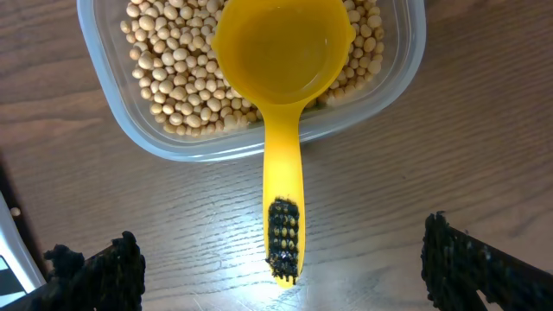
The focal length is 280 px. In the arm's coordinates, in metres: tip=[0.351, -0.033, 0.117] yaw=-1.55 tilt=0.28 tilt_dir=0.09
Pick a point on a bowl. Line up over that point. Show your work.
Bowl: pixel (102, 14)
Spot straight below the gripper: (275, 209)
Gap right in the picture ≈ -0.087 m
Gap up in the picture ≈ 0.097 m
Picture right, in the arm's axes = (cos(yaw), sin(yaw)) = (cos(-1.55), sin(-1.55)) = (0.021, -1.000)
Picture up, in the arm's axes = (-sin(yaw), cos(yaw)) = (1.000, 0.021)
Move = gap right × picture right + gap up × picture up = -0.087 × (0.021, -1.000) + 0.097 × (1.000, 0.021) = (0.095, 0.089) m
Goal = tip + move = (0.351, -0.033) + (0.095, 0.089) = (0.446, 0.056) m
Distance to move = √(0.095² + 0.089²) = 0.130 m
Lined up already (within 0.02 m)? 0.130 ≥ 0.02, so no
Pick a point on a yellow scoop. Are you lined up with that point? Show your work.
Yellow scoop: pixel (282, 40)
Spot straight below the gripper: (275, 209)
Gap right in the picture ≈ 0.003 m
Gap up in the picture ≈ 0.086 m
Picture right, in the arm's axes = (cos(yaw), sin(yaw)) = (cos(-1.55), sin(-1.55)) = (0.021, -1.000)
Picture up, in the arm's axes = (-sin(yaw), cos(yaw)) = (1.000, 0.021)
Move = gap right × picture right + gap up × picture up = 0.003 × (0.021, -1.000) + 0.086 × (1.000, 0.021) = (0.086, -0.001) m
Goal = tip + move = (0.351, -0.033) + (0.086, -0.001) = (0.437, -0.034) m
Distance to move = √(0.086² + (-0.001)²) = 0.086 m
Lined up (within 0.02 m)? 0.086 ≥ 0.02, so no
